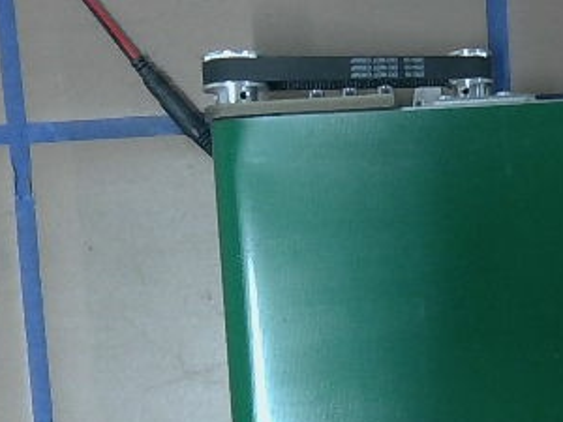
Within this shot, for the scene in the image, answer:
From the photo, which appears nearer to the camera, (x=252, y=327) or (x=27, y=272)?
(x=252, y=327)

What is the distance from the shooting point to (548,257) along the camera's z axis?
347mm

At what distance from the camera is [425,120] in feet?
1.162

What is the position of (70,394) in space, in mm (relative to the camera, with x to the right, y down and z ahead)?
(-106, 94, 452)

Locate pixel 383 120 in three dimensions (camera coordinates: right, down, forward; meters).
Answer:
(0.042, -0.037, 0.357)

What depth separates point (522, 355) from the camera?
348 millimetres

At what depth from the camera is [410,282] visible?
14.00 inches

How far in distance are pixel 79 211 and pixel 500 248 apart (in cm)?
21.4

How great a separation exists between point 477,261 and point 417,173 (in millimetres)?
44

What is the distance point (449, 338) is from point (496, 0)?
0.172m

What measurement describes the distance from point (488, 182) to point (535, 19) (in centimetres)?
11.1

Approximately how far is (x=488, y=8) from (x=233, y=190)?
0.159 m

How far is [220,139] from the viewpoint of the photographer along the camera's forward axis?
0.368 meters

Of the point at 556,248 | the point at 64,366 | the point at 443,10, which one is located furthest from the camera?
the point at 64,366

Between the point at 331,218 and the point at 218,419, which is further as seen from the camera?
the point at 218,419

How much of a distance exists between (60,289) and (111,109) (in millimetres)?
93

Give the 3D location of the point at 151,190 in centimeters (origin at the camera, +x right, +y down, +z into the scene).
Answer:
(-6.3, -1.0, 44.6)

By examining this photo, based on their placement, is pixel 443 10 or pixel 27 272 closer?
pixel 443 10

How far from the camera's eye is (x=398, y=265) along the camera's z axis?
0.356 meters

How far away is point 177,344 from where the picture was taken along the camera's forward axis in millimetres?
444

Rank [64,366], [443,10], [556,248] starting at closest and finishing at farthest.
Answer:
[556,248]
[443,10]
[64,366]

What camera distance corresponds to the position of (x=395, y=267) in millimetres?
356

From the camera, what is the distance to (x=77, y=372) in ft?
1.480
